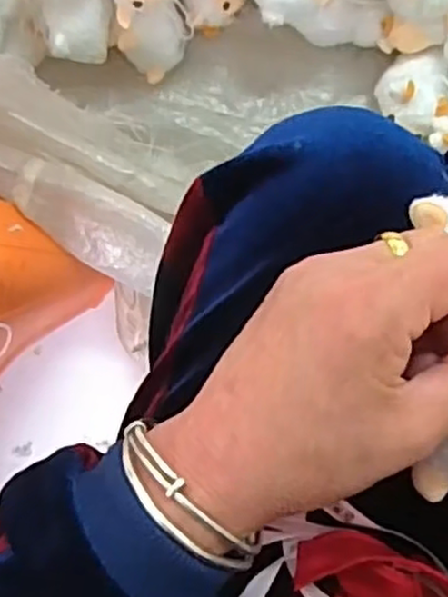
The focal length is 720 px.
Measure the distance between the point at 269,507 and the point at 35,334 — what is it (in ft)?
1.310

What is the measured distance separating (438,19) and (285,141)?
414mm

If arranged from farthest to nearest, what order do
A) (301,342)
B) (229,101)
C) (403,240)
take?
(229,101), (403,240), (301,342)

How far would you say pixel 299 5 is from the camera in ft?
2.128

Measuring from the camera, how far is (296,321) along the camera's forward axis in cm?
24.2

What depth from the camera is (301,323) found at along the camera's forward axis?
0.240m

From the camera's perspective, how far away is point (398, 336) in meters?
0.235

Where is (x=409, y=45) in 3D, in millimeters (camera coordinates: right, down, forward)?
(173, -236, 689)

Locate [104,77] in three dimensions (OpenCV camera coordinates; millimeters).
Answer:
(-122, -226, 736)

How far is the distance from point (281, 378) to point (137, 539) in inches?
2.91

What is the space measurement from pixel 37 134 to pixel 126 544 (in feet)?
1.417

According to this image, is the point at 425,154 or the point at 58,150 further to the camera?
the point at 58,150

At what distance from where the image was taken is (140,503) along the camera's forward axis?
248 mm

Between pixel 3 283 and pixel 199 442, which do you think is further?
pixel 3 283

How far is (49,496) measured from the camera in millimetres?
265

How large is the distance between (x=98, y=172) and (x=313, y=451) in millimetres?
421

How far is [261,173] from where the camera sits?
31.8 cm

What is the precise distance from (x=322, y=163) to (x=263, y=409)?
115 millimetres

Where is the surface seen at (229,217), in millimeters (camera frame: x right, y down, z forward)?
(2, -37, 332)

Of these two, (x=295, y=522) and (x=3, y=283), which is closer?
(x=295, y=522)

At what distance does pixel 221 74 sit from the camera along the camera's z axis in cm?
74.8

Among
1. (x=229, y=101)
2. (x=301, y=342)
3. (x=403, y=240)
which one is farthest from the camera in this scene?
(x=229, y=101)

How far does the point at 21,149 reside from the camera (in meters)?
0.605
